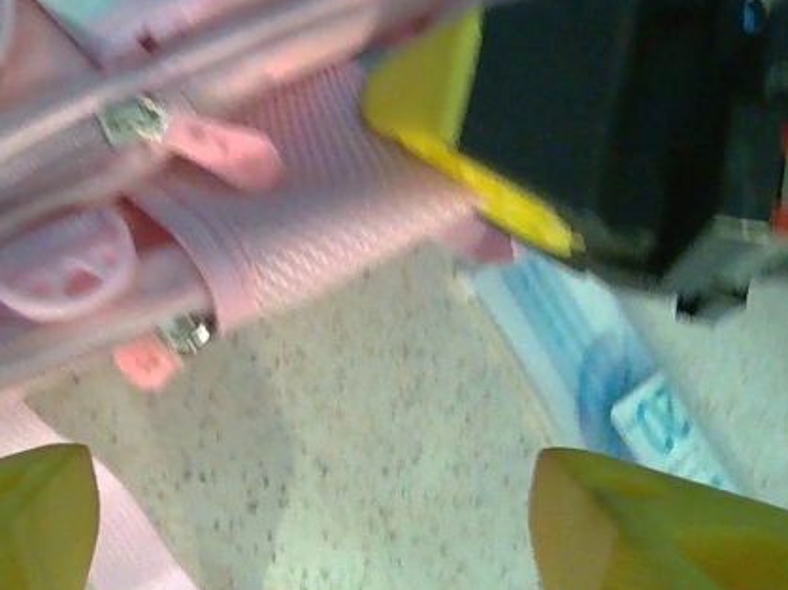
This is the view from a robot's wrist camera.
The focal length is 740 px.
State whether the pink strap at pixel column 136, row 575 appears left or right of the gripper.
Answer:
Left.
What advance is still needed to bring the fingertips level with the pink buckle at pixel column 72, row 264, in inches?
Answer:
2.8 in.
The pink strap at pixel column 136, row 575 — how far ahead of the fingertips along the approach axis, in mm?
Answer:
85 mm.
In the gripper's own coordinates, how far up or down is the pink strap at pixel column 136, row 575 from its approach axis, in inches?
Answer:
Down 5.2 in.
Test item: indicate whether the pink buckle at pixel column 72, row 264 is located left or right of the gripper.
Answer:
Left.
